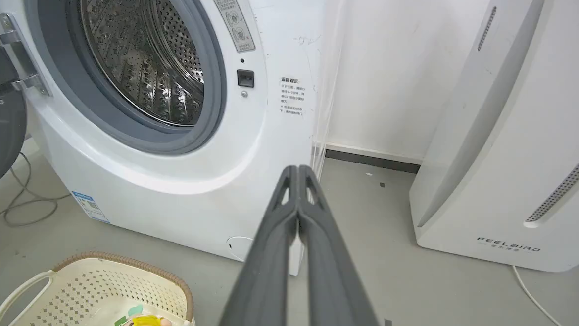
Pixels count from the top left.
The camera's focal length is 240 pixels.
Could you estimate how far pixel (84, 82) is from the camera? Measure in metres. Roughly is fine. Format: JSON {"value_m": 0.45}
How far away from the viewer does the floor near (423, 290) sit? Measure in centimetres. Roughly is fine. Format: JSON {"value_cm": 59}
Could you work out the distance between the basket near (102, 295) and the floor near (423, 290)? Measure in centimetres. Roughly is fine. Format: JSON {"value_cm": 74}
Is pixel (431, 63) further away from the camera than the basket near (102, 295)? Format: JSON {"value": true}
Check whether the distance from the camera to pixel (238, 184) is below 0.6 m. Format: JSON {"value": true}
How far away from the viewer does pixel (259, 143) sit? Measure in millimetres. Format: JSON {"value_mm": 360}
